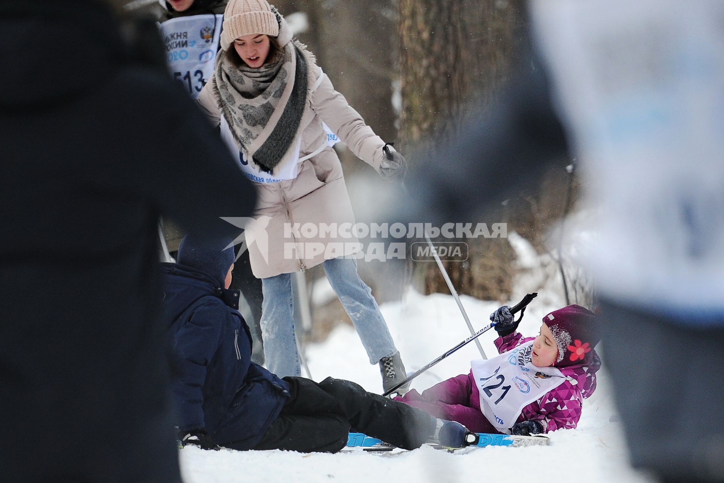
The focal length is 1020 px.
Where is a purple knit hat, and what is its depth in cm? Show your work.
Position in the image: (573, 334)
Opposite edges: (568, 305), (579, 364)
Apparent span = √((579 - 568)² + (364 - 305)²) = 60 px
Physical span ≈ 24.7 cm
Distance = focal length · physical span / apparent span = 1020 · 24.7 / 60 = 419.9 cm
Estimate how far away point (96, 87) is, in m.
2.375
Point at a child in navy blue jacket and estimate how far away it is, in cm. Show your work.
Position in the image: (253, 389)
Opposite edges: (162, 306), (462, 445)
Apparent span = √((462 - 162)² + (445 - 306)²) = 331 px
Physical span ≈ 125.7 cm
Distance = focal length · physical span / apparent span = 1020 · 125.7 / 331 = 387.4 cm
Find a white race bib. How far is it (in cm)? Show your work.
Position in the image: (512, 384)
Opposite edges: (480, 407), (554, 367)
Apparent span = √((554 - 480)² + (407 - 367)²) = 84 px
Physical span ≈ 35.9 cm
Distance = focal length · physical span / apparent span = 1020 · 35.9 / 84 = 435.9 cm
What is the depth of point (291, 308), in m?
4.435
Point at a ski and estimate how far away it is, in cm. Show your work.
Position in the image: (481, 442)
Opposite edges: (347, 443), (548, 440)
Apparent span = √((548 - 347)² + (443 - 440)²) = 201 px
Physical span ≈ 80.8 cm
Distance = focal length · physical span / apparent span = 1020 · 80.8 / 201 = 410.0 cm
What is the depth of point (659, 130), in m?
2.142
